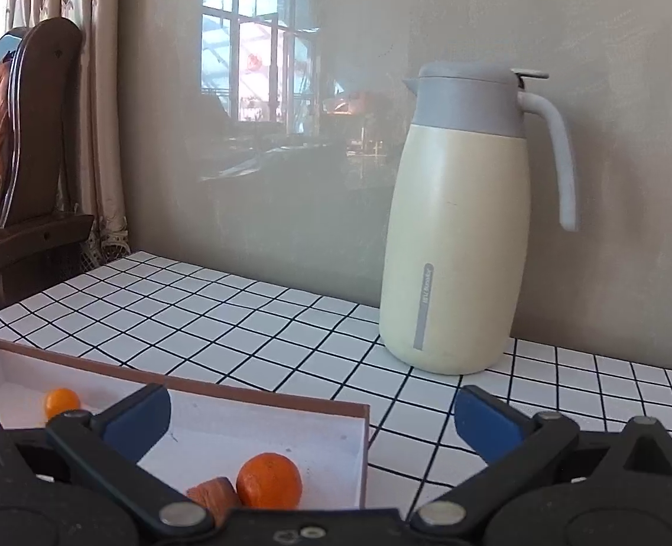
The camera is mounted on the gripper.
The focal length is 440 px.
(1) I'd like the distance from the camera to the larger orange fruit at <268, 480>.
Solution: 0.229 m
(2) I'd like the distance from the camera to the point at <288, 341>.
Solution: 0.438 m
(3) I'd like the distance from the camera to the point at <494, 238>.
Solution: 0.349 m
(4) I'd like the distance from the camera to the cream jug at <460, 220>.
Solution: 0.347 m
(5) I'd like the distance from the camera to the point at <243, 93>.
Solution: 0.555 m
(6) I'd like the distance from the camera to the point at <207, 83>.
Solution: 0.572 m
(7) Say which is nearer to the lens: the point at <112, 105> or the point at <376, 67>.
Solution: The point at <376, 67>
